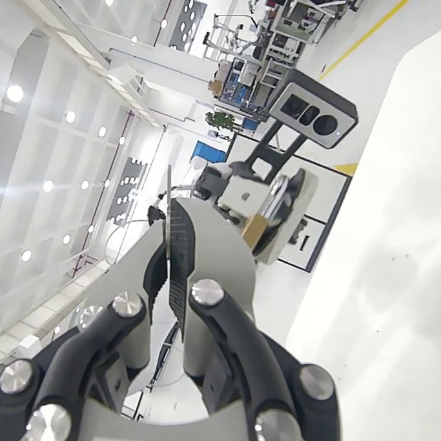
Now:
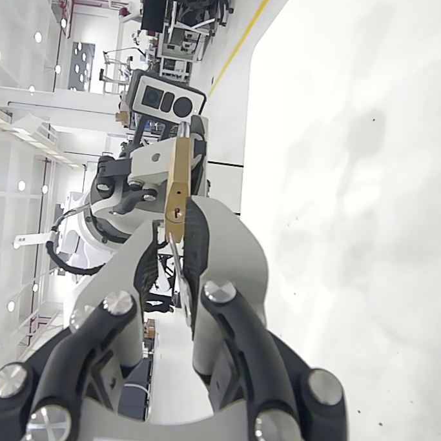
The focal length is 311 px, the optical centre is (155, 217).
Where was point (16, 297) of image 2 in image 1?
[73, 232]
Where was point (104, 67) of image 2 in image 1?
[210, 30]
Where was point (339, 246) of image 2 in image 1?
out of view
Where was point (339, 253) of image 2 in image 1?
out of view
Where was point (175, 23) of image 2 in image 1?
out of view
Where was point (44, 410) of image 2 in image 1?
on the gripper
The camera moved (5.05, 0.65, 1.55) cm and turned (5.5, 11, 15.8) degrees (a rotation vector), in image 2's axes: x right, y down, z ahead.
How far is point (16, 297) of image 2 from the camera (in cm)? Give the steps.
Same point in image 1: (73, 232)
Lens distortion: small
With the camera's turn undone = (73, 232) rotated by (-5.5, -11, -15.8) degrees = (16, 296)
Disparity in y = 296 - 297 = -1 px, too small to triangulate
Depth ~ 629.9 cm
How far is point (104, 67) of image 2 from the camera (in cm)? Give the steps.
Same point in image 1: (210, 30)
Lens distortion: small
With the camera's turn undone = (210, 30) rotated by (-5.5, -11, -15.8) degrees = (103, 69)
Disparity in y = 69 - 67 = 2 px, too small to triangulate
Depth ~ 650.5 cm
